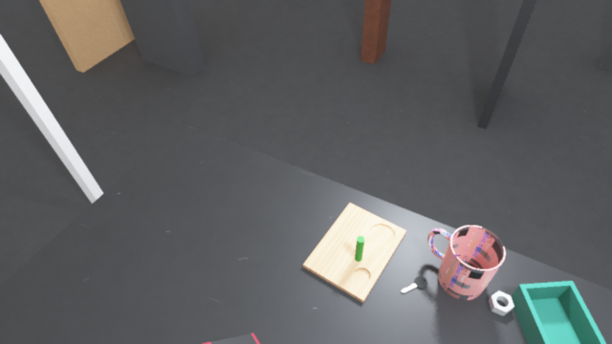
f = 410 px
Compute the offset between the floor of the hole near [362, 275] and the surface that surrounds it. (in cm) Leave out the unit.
0.6
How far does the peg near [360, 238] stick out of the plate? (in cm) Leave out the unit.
6.7
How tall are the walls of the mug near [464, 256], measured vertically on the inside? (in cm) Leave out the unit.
10.6
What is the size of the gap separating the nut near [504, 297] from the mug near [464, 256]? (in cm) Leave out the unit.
1.5
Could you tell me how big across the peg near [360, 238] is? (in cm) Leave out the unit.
1.4
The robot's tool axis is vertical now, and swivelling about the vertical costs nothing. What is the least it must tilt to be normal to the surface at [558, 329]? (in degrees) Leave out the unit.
0
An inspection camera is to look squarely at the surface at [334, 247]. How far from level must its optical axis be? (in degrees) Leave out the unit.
90
